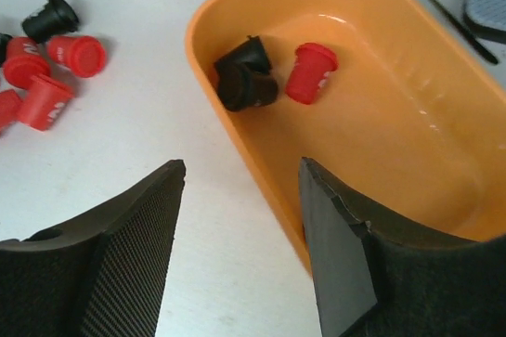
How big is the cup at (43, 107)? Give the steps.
Real span ≈ 4.2 cm
Edge pixels: (34, 128), (56, 81)
Span in pixels = √((56 − 34)² + (128 − 81)²) = 52 px
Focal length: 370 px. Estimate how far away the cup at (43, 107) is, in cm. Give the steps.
Distance from the camera = focal length × real span / span in pixels = 370 × 4.2 / 52 = 29.9 cm
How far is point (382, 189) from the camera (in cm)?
27.0
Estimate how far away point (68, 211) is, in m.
0.28
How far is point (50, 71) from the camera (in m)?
0.33
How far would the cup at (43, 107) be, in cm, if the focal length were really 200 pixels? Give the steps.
Distance from the camera = focal length × real span / span in pixels = 200 × 4.2 / 52 = 16.2 cm
